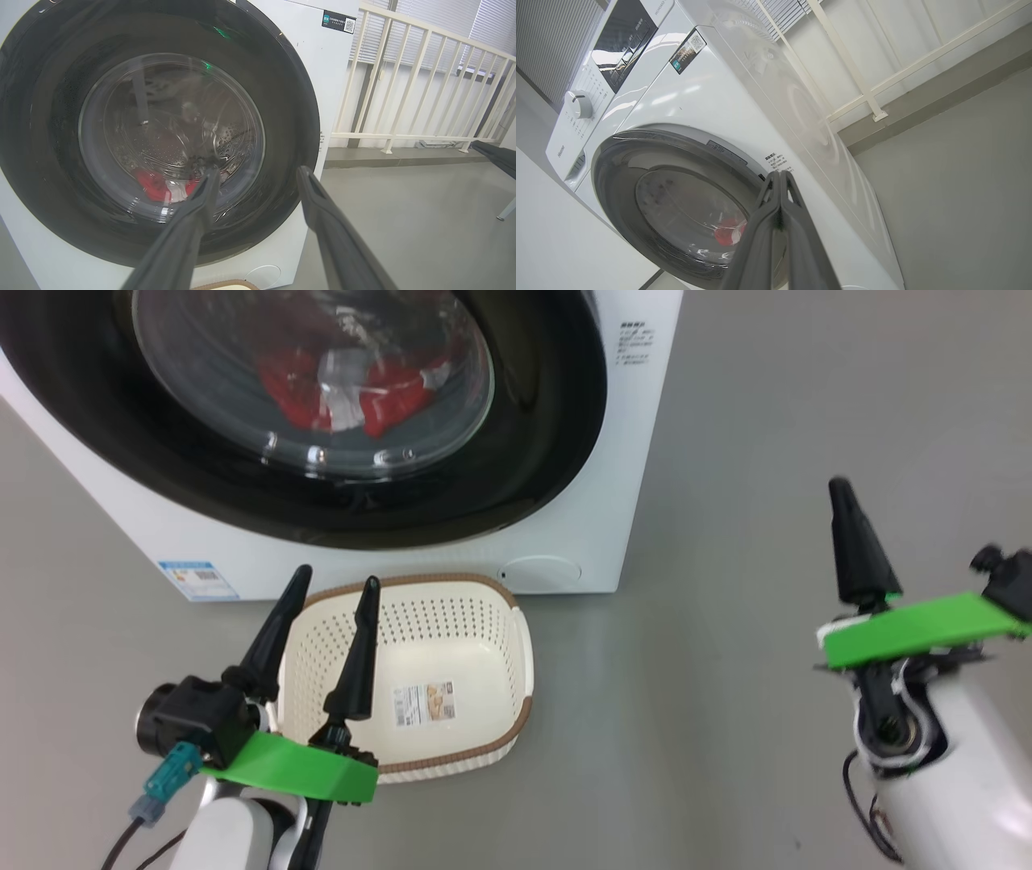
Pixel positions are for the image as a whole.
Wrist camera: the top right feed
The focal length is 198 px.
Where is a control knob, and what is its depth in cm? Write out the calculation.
Pixel: (578, 104)
Edge pixels: (577, 90), (580, 118)
Apparent size = √((580 − 577)² + (118 − 90)²) = 28 px
True size ≈ 5.2 cm
Depth = focal length × true size ÷ apparent size = 198 × 5.2 ÷ 28 = 36.8 cm
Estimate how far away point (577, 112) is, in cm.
36.8
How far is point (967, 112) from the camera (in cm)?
80.9
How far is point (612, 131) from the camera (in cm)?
38.9
